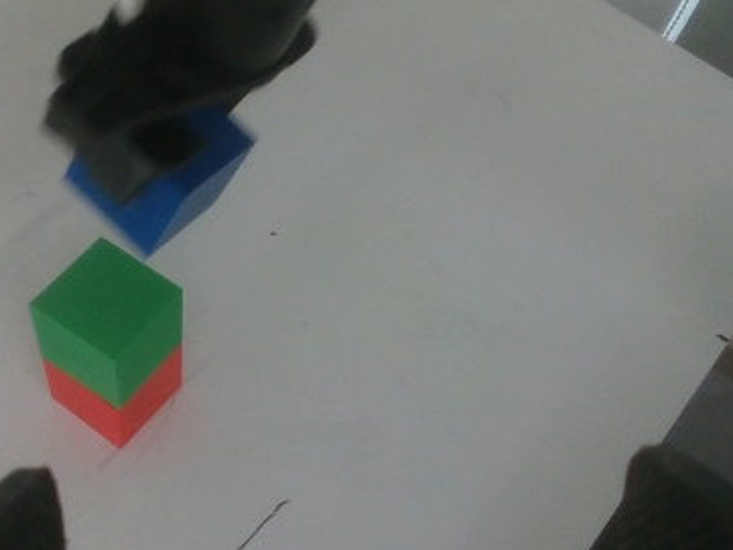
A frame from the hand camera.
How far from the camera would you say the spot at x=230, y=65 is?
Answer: 11.8 in
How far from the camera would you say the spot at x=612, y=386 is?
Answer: 22.0 in
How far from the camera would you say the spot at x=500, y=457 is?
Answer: 20.6 in
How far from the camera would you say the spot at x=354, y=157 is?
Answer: 25.2 in
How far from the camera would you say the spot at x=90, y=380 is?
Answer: 17.4 in
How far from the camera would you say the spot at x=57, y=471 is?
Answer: 19.2 in
